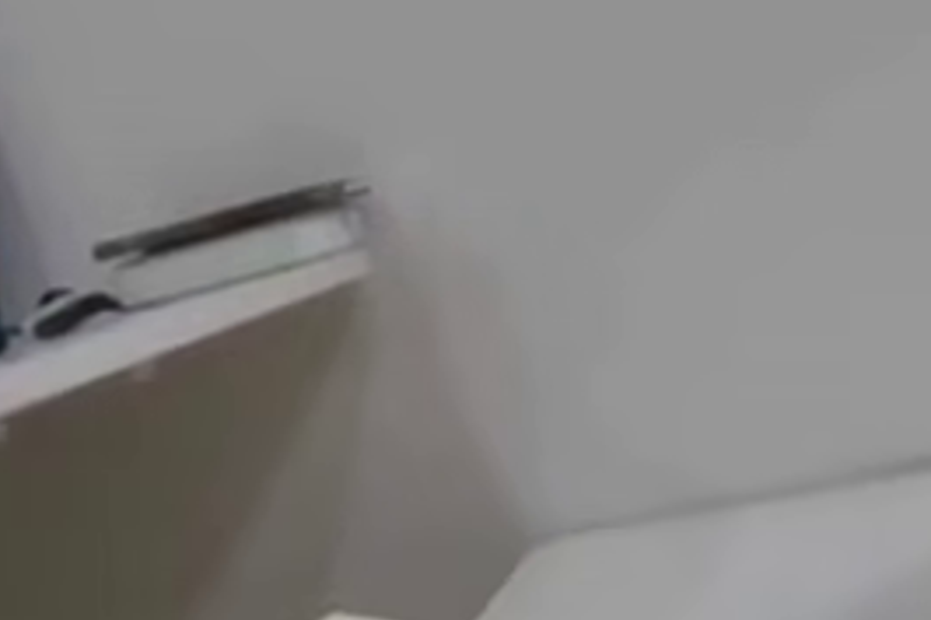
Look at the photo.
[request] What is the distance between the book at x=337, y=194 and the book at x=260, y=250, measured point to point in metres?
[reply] about 0.055 m
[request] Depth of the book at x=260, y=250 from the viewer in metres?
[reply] about 0.662 m
